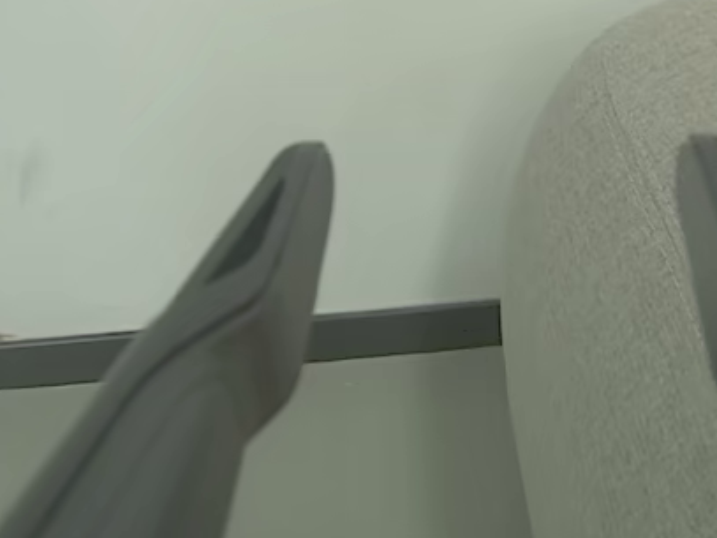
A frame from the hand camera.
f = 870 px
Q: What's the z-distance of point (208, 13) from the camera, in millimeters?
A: 454 millimeters.
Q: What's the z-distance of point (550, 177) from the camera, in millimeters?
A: 344 millimeters.
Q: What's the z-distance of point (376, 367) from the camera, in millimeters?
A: 644 millimeters.
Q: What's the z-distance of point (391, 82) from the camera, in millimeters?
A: 482 millimeters.
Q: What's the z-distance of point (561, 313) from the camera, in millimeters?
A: 314 millimeters.
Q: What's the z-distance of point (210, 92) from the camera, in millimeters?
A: 489 millimeters.
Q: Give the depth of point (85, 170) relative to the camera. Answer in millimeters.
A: 529 millimeters.
